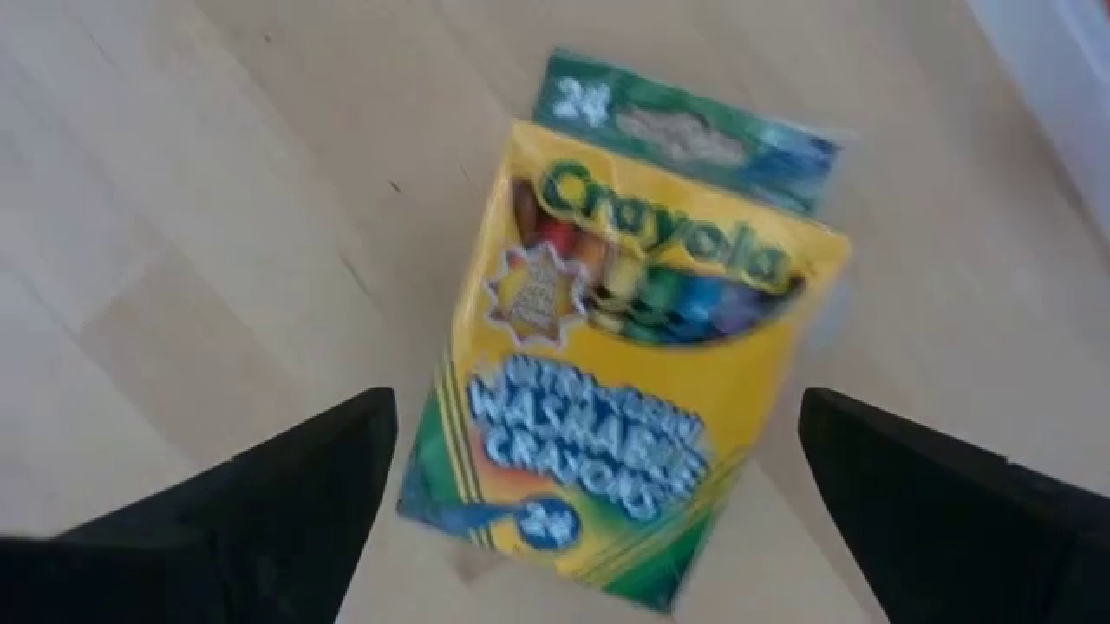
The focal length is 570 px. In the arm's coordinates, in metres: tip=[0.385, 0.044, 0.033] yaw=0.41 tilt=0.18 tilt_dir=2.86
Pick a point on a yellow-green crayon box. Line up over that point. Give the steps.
Yellow-green crayon box: at (626, 347)
Spot straight below the gripper: (607, 387)
Error right in the picture ≈ 0.004 m
Error up in the picture ≈ 0.009 m
Picture right, in the arm's axes = (cos(yaw), sin(yaw)) = (cos(0.41), sin(0.41)) = (0.917, 0.399)
Picture up, in the arm's axes = (-sin(yaw), cos(yaw)) = (-0.399, 0.917)
Move = error right × picture right + error up × picture up = 0.004 × (0.917, 0.399) + 0.009 × (-0.399, 0.917) = (0.000, 0.010) m
New position = tip + move = (0.385, 0.044) + (0.000, 0.010) = (0.385, 0.054) m
Length of the move = √(0.000² + 0.010²) = 0.010 m
Lined up before moving (within 0.02 m)? 0.010 < 0.02, so yes
